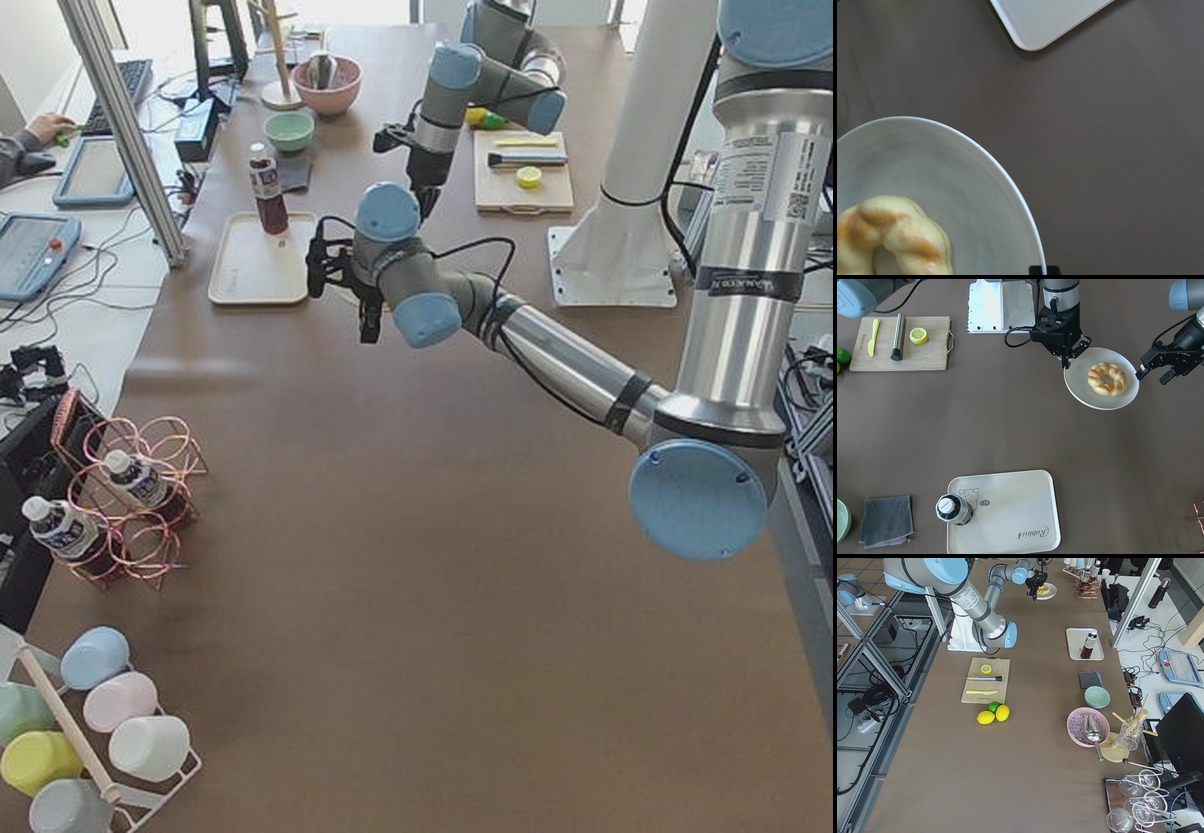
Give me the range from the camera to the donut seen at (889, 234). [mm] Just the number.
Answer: 179
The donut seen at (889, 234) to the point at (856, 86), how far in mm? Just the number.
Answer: 419
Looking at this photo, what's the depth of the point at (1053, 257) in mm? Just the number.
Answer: 353
